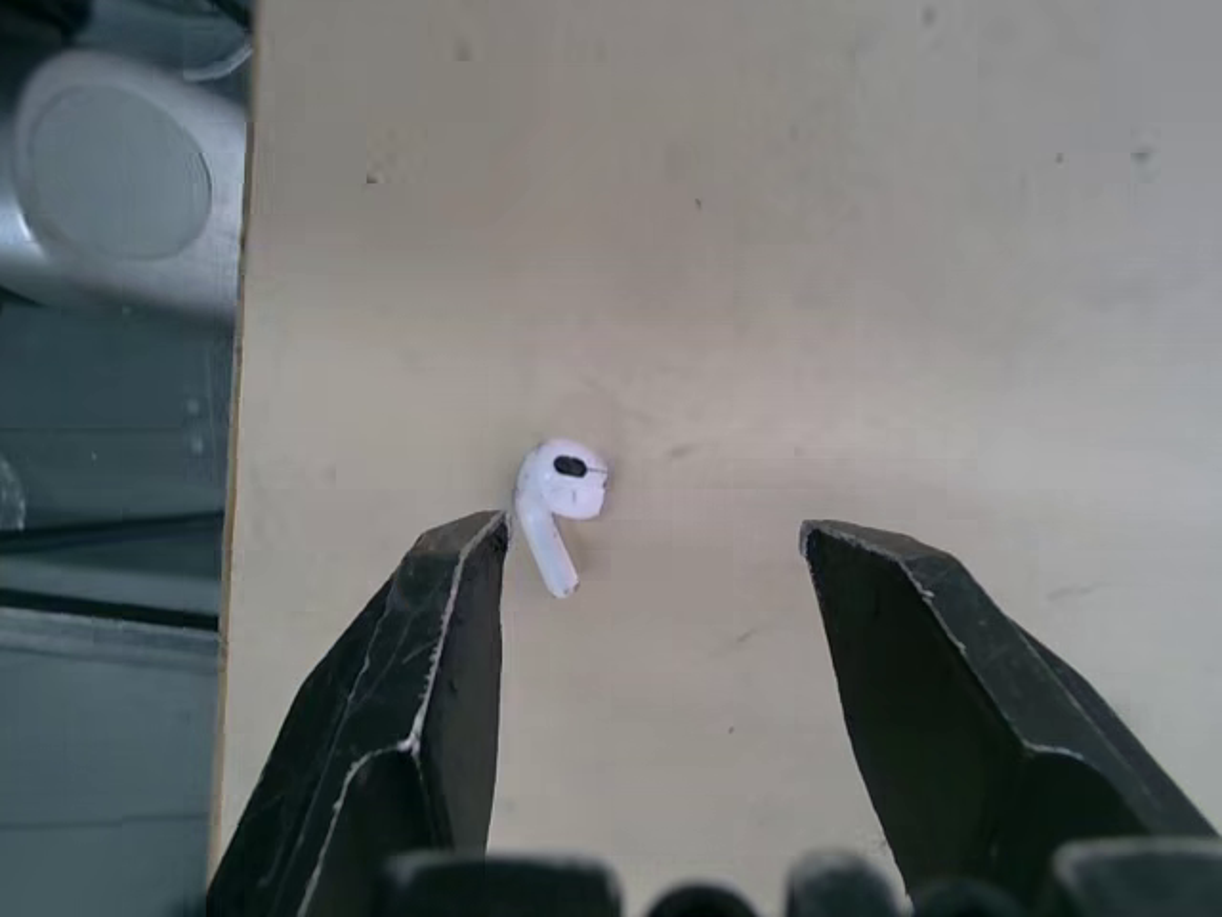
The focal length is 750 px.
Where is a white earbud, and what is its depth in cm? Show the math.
Position in the image: (562, 478)
Endpoints: (537, 565), (574, 444)
Apparent span = sqrt((574 - 537)**2 + (565 - 444)**2) = 127 px
Physical span ~ 2.4 cm
Distance = focal length * physical span / apparent span = 750 * 2.4 / 127 = 14.2 cm
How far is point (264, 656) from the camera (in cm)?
14.2
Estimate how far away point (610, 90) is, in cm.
13.4
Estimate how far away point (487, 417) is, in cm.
13.9
